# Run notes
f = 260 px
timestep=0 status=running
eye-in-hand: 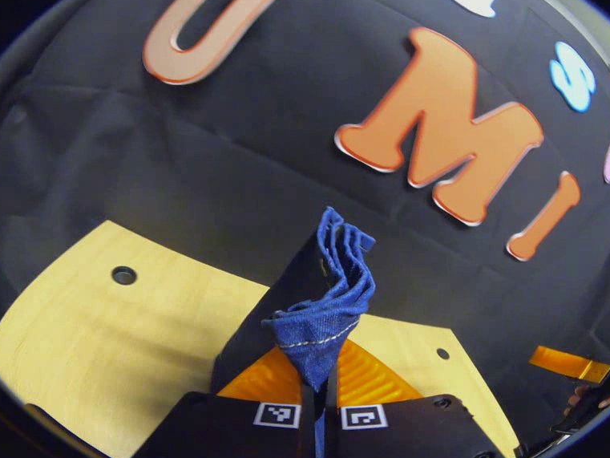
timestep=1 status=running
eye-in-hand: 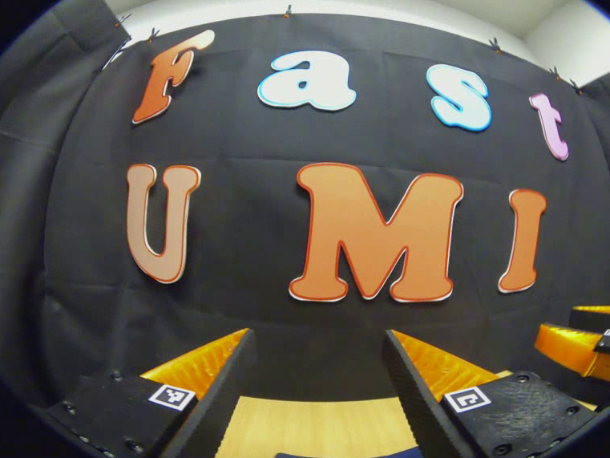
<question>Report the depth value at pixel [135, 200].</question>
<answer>about 22 inches</answer>
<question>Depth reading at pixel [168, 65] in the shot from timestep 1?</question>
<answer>about 22 inches</answer>
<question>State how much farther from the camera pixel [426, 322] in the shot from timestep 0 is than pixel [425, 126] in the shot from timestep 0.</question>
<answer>about 15 inches</answer>
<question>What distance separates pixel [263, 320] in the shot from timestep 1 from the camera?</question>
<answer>about 22 inches</answer>
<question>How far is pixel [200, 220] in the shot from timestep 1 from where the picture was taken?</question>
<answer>about 21 inches</answer>
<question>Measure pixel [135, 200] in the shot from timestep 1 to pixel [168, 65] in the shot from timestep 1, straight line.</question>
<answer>about 19 inches</answer>
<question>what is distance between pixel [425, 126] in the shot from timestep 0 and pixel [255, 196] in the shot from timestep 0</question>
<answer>about 13 inches</answer>
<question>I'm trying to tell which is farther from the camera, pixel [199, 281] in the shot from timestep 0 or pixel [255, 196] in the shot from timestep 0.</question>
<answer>pixel [199, 281] in the shot from timestep 0</answer>
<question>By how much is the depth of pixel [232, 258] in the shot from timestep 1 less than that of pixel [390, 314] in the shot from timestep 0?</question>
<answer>7 inches</answer>
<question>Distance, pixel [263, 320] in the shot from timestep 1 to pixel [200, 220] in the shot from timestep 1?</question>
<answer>about 11 inches</answer>
